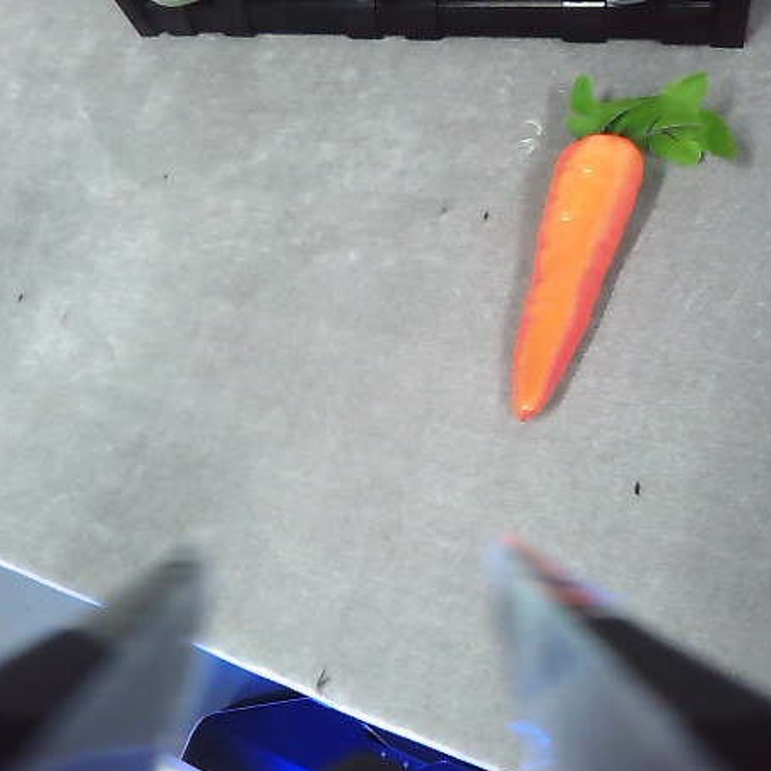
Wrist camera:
Operator: How far is the carrot laterally from where the fingertips are? Use a full sentence.
Robot: Seen from the wrist camera, the carrot is offset from the fingertips by 11 cm right.
Operator: From the wrist camera's point of view, how high or low is the carrot relative to the gripper's aim? Use a full sentence.
Robot: The vertical component of the carrot's offset from the gripper axis, in the wrist image, is 5 cm up.
